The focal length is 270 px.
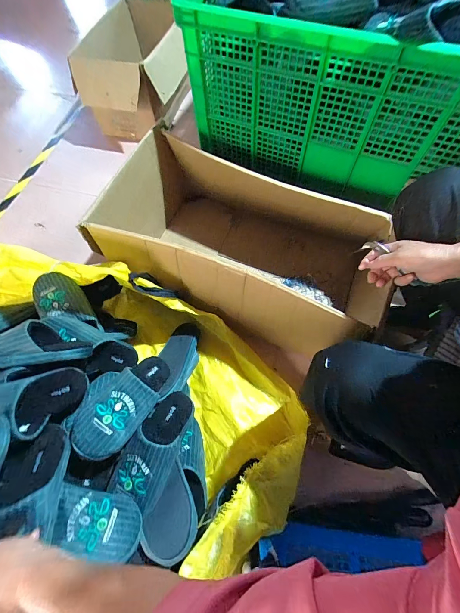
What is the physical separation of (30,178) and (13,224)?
26.5cm

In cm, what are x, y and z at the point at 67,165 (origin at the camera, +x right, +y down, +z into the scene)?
(-67.7, -58.7, 114.3)

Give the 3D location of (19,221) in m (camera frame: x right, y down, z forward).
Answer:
(-0.788, -0.318, 1.023)

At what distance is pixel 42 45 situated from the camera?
1.76 meters

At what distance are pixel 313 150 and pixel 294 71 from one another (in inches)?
7.42

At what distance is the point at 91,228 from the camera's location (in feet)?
2.21

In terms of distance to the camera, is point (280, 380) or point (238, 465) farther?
point (280, 380)

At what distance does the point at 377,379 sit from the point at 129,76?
117.1 centimetres

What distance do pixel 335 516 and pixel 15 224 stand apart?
136.0 centimetres

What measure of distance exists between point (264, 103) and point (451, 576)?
0.91 m

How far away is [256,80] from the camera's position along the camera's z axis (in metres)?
0.70

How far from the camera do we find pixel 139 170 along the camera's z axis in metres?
0.80

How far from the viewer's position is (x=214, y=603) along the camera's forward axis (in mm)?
208

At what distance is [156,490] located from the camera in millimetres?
526

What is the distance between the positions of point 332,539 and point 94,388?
621mm

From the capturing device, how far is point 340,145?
73.0cm

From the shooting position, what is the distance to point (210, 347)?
0.81m

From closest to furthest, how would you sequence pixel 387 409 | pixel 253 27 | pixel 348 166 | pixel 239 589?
pixel 239 589 < pixel 387 409 < pixel 253 27 < pixel 348 166

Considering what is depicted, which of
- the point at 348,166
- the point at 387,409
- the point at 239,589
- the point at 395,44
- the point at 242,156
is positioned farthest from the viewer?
the point at 242,156

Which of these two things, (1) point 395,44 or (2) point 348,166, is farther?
(2) point 348,166

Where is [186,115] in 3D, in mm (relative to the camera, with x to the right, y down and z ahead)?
(-191, -847, 1211)

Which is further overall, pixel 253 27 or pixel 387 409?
pixel 253 27

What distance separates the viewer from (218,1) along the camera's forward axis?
62.0 cm
